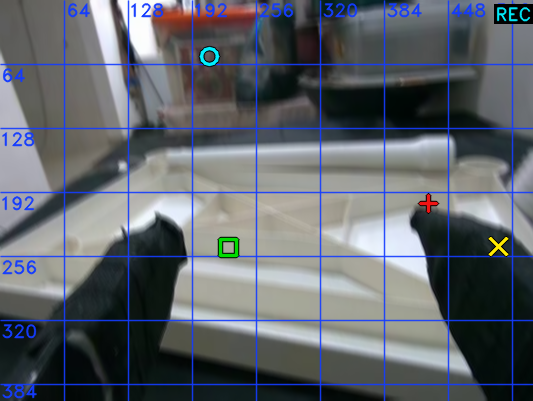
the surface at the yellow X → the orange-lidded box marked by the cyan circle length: 42.9 inches
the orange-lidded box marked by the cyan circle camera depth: 41.6 inches
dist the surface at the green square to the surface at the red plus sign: 8.6 inches
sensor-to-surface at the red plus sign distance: 15.6 inches
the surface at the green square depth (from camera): 13.4 inches
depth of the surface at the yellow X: 2.8 inches
